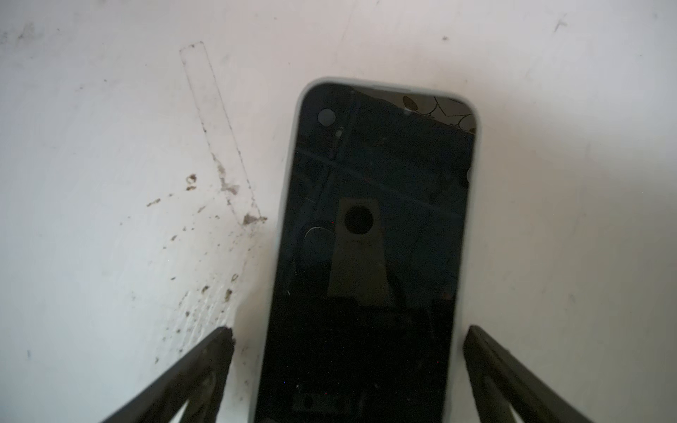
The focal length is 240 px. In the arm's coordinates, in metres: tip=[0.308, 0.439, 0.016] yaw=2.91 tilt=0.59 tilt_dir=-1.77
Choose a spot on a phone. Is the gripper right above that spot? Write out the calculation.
Phone: pixel (360, 323)
Spot straight below the gripper: (344, 341)
Error right in the picture ≈ 0.007 m
Error up in the picture ≈ 0.007 m
Picture right, in the arm's axes = (cos(yaw), sin(yaw)) = (cos(2.91), sin(2.91)) = (-0.973, 0.230)
Picture up, in the arm's axes = (-sin(yaw), cos(yaw)) = (-0.230, -0.973)
Move = error right * picture right + error up * picture up = 0.007 * (-0.973, 0.230) + 0.007 * (-0.230, -0.973) = (-0.008, -0.005) m
Target = tip + move = (0.308, 0.439) + (-0.008, -0.005) = (0.300, 0.434) m
Length of the move = sqrt((-0.008)^2 + (-0.005)^2) = 0.009 m
Lined up (within 0.02 m)? 0.009 < 0.02, so yes
